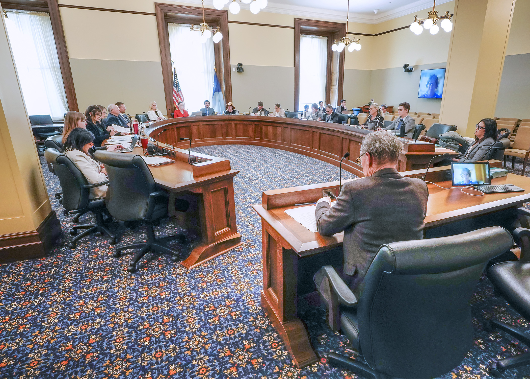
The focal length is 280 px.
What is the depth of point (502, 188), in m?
1.983
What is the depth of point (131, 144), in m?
3.508
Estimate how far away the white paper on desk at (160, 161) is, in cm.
289.6
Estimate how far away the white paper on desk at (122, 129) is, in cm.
457.0
